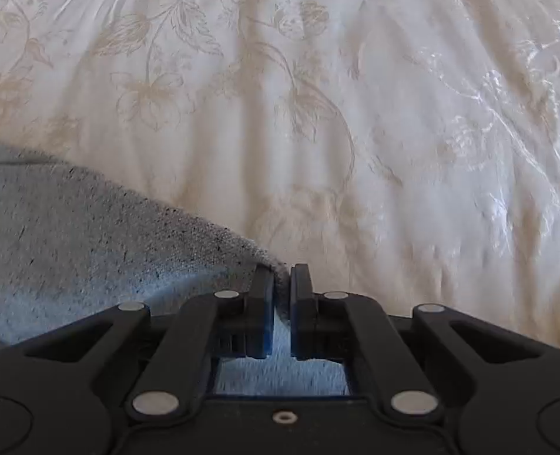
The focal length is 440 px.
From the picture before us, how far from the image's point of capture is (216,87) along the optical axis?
35.6 centimetres

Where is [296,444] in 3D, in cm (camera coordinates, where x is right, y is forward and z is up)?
(0.2, 5.7, -3.1)

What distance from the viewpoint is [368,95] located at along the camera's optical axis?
36.6cm

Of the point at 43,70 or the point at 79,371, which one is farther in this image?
the point at 43,70

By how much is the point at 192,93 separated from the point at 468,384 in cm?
33.5

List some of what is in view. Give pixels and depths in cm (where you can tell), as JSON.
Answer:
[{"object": "grey-blue speckled pants", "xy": [47, 259]}, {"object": "embroidered bedspread", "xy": [341, 23], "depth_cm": 39.4}]

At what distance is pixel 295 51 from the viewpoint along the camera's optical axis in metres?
0.376

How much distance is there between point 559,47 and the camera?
0.423m

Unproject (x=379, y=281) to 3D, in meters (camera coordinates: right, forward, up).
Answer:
(0.073, 0.317, -0.041)

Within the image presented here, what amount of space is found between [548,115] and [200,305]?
1.421ft

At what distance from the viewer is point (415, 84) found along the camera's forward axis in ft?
1.232

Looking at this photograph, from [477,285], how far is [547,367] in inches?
11.05

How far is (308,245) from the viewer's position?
12.63 inches

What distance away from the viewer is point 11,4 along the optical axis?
0.361 metres

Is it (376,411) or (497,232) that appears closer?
(376,411)

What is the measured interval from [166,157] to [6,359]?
0.913 ft

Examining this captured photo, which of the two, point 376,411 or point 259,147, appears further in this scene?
point 259,147

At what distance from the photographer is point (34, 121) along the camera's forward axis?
0.327 metres
